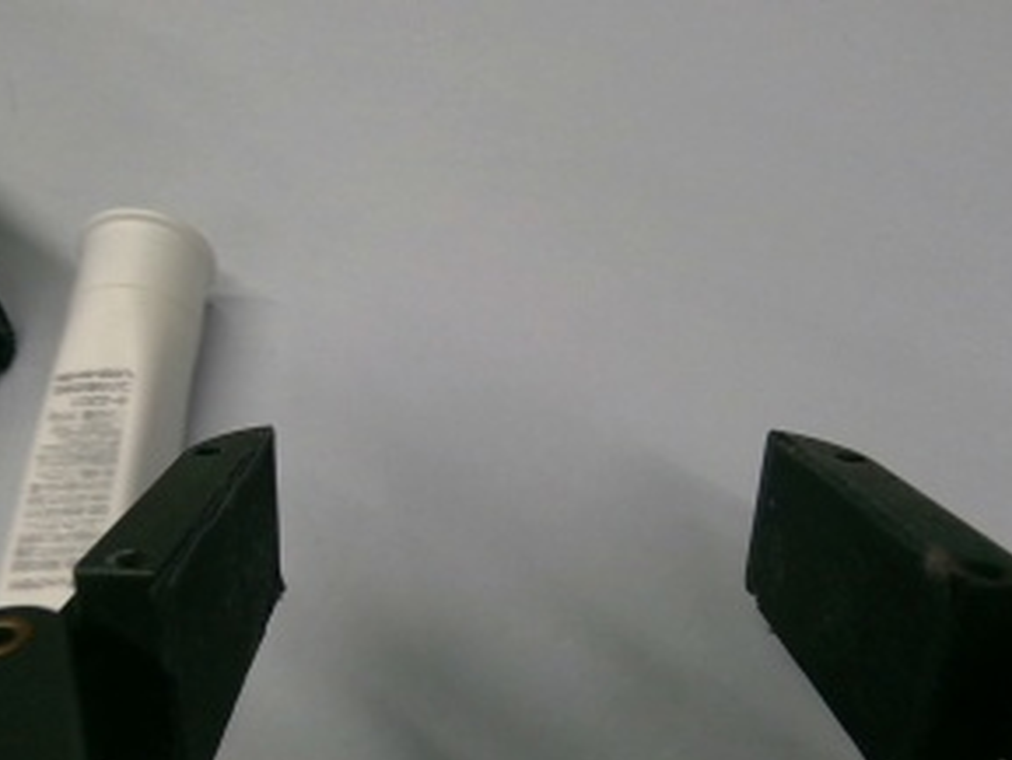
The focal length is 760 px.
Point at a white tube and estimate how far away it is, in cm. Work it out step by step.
Pixel: (110, 436)
Opposite edges: (46, 401), (185, 435)
Apparent size = √((185 - 46)² + (435 - 401)²) = 143 px
Actual size ≈ 2.3 cm
Depth = focal length · actual size / apparent size = 760 · 2.3 / 143 = 12.2 cm
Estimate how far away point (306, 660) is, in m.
0.123
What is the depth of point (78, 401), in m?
0.124
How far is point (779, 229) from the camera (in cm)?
16.9
